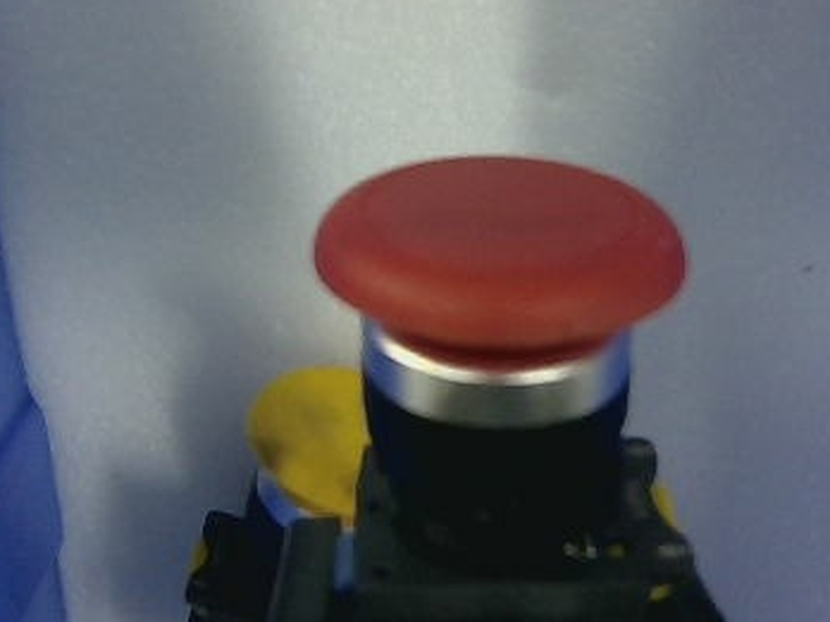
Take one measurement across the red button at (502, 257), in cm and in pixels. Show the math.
Real size ≈ 4.5 cm
Edges: (316, 257), (683, 257)
Size in the image = 683 - 316 = 367 px
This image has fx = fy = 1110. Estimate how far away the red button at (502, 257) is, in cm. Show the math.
Distance = focal length × real size / size in the image = 1110 × 4.5 / 367 = 13.6 cm
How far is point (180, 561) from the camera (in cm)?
23.5
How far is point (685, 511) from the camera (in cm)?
23.1
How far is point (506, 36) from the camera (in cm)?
19.9
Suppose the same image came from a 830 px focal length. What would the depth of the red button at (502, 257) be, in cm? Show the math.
Distance = focal length × real size / size in the image = 830 × 4.5 / 367 = 10.2 cm
